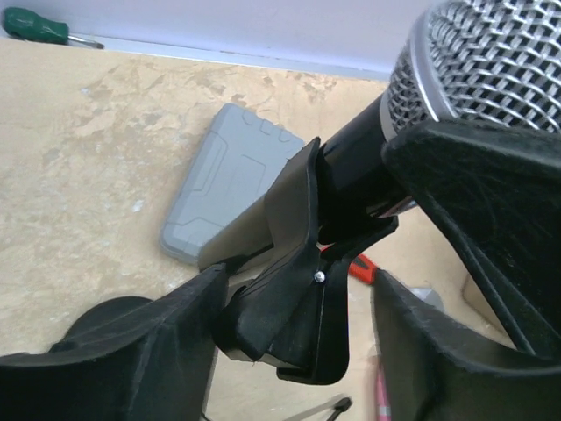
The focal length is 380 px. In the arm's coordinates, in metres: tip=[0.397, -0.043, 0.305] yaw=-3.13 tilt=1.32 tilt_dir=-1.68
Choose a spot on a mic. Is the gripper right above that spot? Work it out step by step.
Mic: pixel (514, 63)
Going straight down, the gripper lands at: (299, 275)
Error right in the image: about 0.005 m
Error up in the image: about 0.018 m
Image right, in the arm's axes = (cos(yaw), sin(yaw)) = (cos(-3.13), sin(-3.13)) = (-1.000, -0.012)
Image up, in the arm's axes = (-sin(yaw), cos(yaw)) = (0.012, -1.000)
Move = error right * image right + error up * image up = 0.005 * (-1.000, -0.012) + 0.018 * (0.012, -1.000) = (-0.005, -0.018) m
New position = tip + move = (0.397, -0.043) + (-0.005, -0.018) = (0.392, -0.061) m
Length of the move = sqrt((-0.005)^2 + (-0.018)^2) = 0.019 m
Lined up (within 0.02 m)? 0.019 < 0.02, so yes
